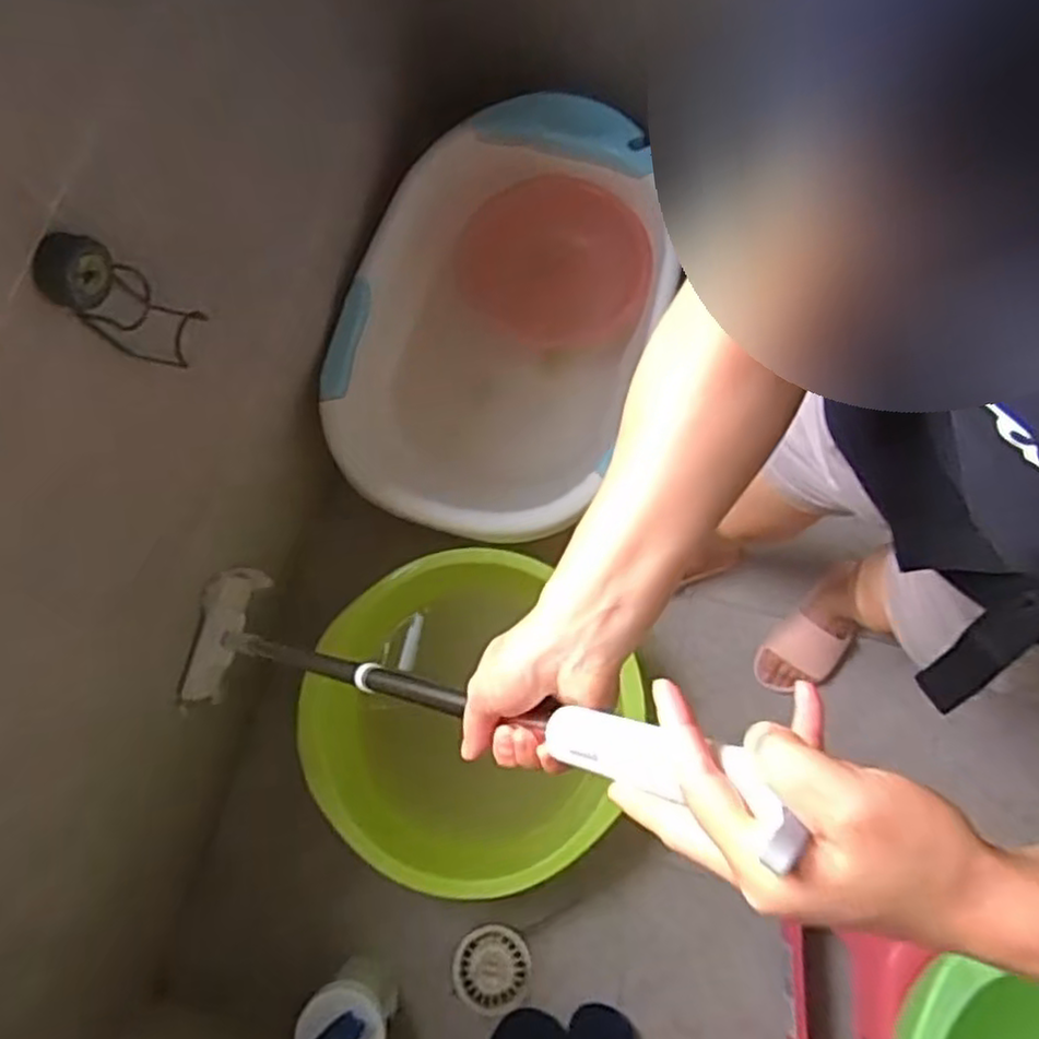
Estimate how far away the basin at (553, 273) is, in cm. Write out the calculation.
Endpoints: (453, 262), (653, 262)
Physical size: about 35.4 cm
Apparent size = 653 - 453 = 200 px
Focal length: about 760 px
Depth = focal length * physical size / apparent size = 760 * 35.4 / 200 = 134.5 cm
